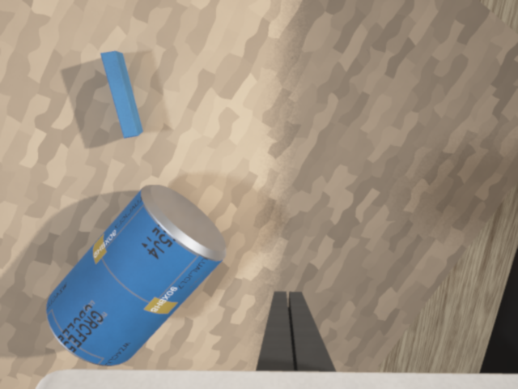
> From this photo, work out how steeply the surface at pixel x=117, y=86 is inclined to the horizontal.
0 deg
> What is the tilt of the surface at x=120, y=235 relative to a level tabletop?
54 deg
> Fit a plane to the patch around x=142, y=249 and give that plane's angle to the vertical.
64 deg
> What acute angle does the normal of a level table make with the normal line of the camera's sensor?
20 deg
